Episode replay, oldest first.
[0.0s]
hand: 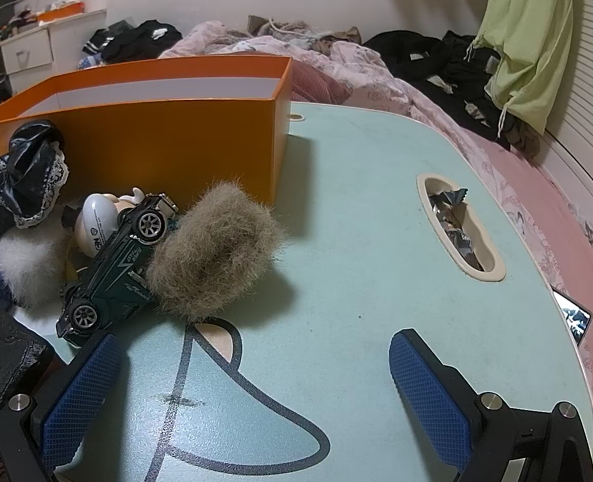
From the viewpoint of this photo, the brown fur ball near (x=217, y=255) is 10.9 cm away.
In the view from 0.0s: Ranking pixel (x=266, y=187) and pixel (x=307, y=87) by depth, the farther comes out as pixel (x=307, y=87).
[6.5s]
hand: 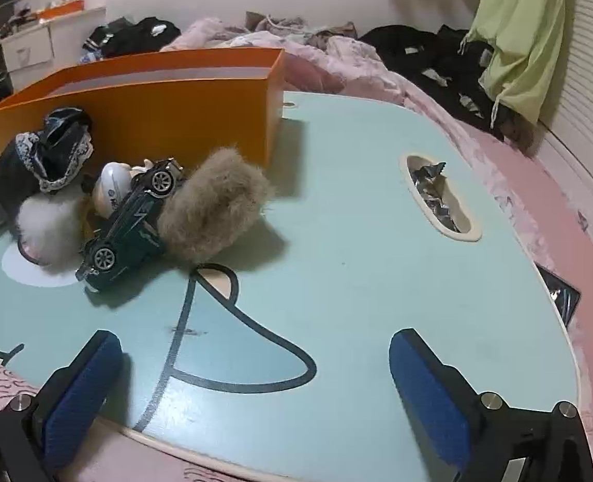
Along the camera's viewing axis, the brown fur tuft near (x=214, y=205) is 13.0 cm out.
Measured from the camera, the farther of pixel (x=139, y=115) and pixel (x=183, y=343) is pixel (x=139, y=115).
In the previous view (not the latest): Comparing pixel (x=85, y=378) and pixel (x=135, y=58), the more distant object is pixel (x=135, y=58).
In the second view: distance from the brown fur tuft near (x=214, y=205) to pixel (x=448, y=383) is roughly 10.9 cm
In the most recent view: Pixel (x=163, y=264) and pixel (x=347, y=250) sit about 9.1 cm from each other.
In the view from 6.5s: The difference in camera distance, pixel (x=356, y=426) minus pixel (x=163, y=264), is -4.6 cm.
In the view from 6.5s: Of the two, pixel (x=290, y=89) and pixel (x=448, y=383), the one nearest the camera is pixel (x=448, y=383).
